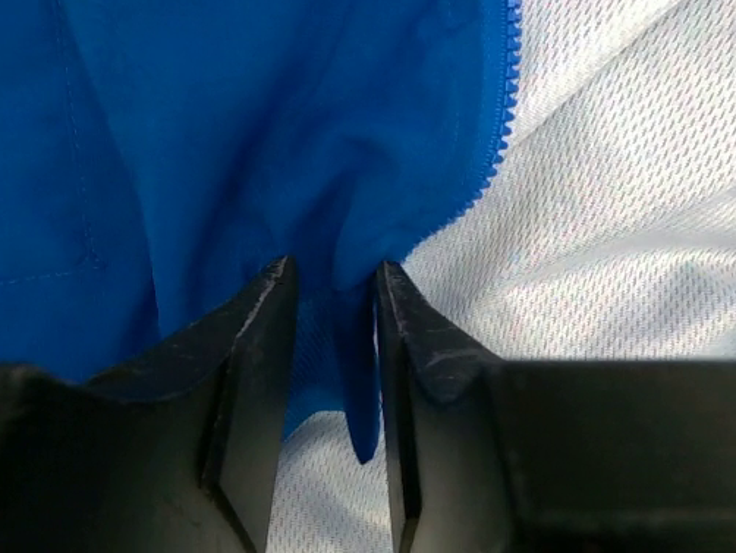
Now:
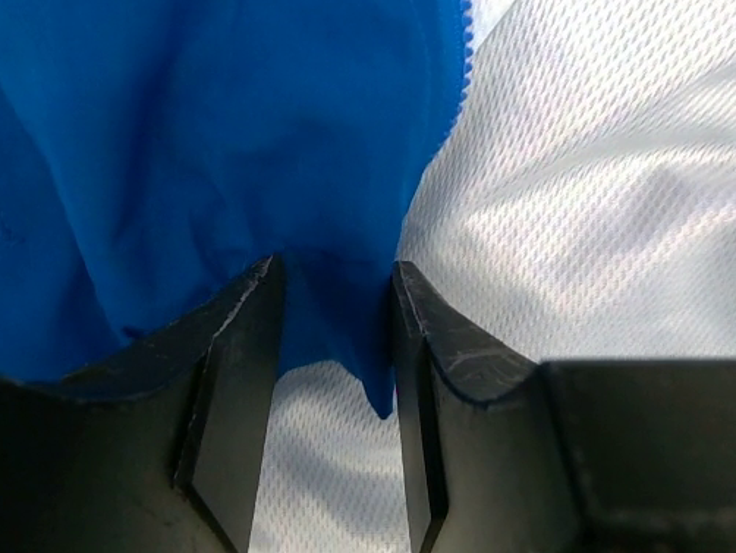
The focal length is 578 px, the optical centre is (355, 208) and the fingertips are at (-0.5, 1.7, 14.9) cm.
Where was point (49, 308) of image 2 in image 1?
[114, 333]
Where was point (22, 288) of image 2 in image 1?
[93, 312]
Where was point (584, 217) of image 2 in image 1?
[614, 302]
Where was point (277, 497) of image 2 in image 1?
[298, 539]
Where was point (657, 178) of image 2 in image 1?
[683, 273]
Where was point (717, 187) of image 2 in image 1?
out of view
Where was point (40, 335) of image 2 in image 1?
[102, 357]
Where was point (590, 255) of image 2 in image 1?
[617, 339]
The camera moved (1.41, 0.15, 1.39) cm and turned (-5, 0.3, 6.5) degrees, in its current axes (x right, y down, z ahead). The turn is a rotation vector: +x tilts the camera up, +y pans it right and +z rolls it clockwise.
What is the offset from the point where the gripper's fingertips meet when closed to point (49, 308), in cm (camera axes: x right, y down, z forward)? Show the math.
Match in image 1: (114, 333)
Lens distortion: small
Without the rotation = (114, 333) rotated by (5, -0.3, -6.5) degrees = (127, 307)
Disparity in x = 127 − 49 = 78 px
Pixels from centre = 127 − 355 = -228 px
Depth = (focal length × move right − pixels from centre × move ahead) ÷ disparity = (578 × 1.41 − (-228) × 1.39) ÷ 78 = (814.98 − (-316.92)) ÷ 78 = 1131.9 ÷ 78 = 14.5 cm
Right of the camera = (x − centre x) × depth ÷ focal length = (49 − 355) × 14.5 ÷ 578 = -7.7 cm
Down from the camera = (y − centre y) × depth ÷ focal length = (308 − 208) × 14.5 ÷ 578 = 2.5 cm
Offset = (right, down, depth) − fingertips = (-7.7, 2.5, 14.5) − (-0.5, 1.7, 14.9) = (-7.2, 0.8, -0.4) cm
Would the fingertips close on that exact spot? no
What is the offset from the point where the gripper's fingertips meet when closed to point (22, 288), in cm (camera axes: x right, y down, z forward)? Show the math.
Match in image 1: (93, 312)
Lens distortion: small
Without the rotation = (93, 312) rotated by (5, -0.3, -6.5) degrees = (104, 290)
Disparity in x = 104 − 22 = 82 px
Pixels from centre = 104 − 355 = -251 px
Depth = (focal length × move right − pixels from centre × move ahead) ÷ disparity = (578 × 1.41 − (-251) × 1.39) ÷ 82 = (814.98 − (-348.89)) ÷ 82 = 1163.87 ÷ 82 = 14.2 cm
Right of the camera = (x − centre x) × depth ÷ focal length = (22 − 355) × 14.2 ÷ 578 = -8.2 cm
Down from the camera = (y − centre y) × depth ÷ focal length = (288 − 208) × 14.2 ÷ 578 = 2.0 cm
Offset = (right, down, depth) − fingertips = (-8.2, 2.0, 14.2) − (-0.5, 1.7, 14.9) = (-7.7, 0.3, -0.7) cm
Would the fingertips close on that exact spot? no
